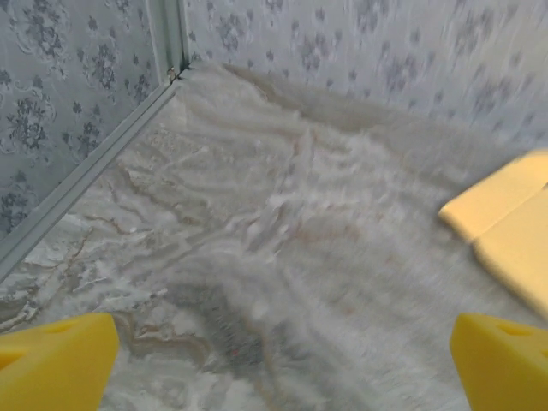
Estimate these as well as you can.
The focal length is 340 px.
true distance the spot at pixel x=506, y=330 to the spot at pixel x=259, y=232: 22cm.
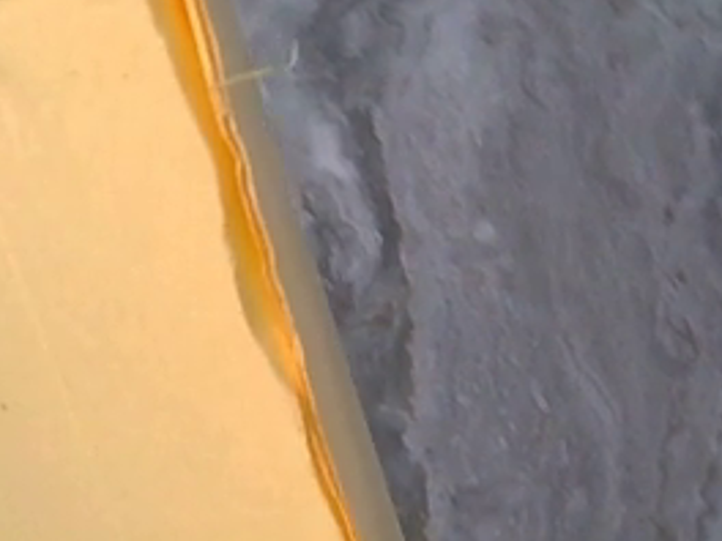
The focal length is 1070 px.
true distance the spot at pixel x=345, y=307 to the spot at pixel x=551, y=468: 11cm.
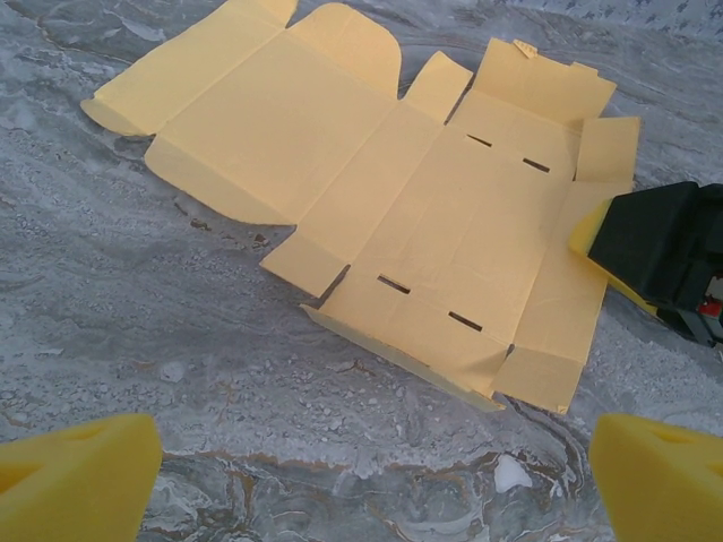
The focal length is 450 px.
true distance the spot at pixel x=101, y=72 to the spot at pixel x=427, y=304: 25cm.
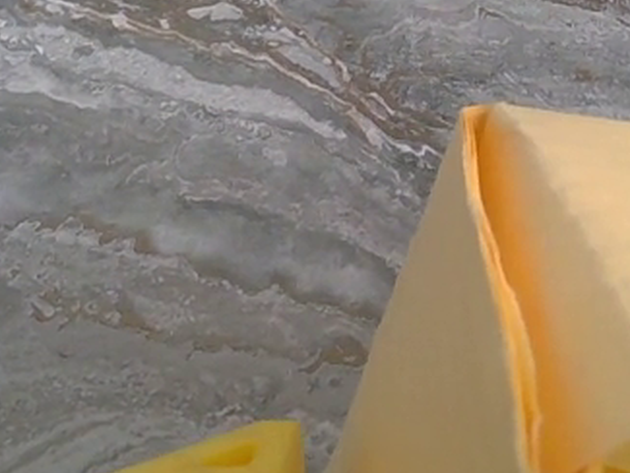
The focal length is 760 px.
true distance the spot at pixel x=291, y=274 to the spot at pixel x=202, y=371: 3cm.
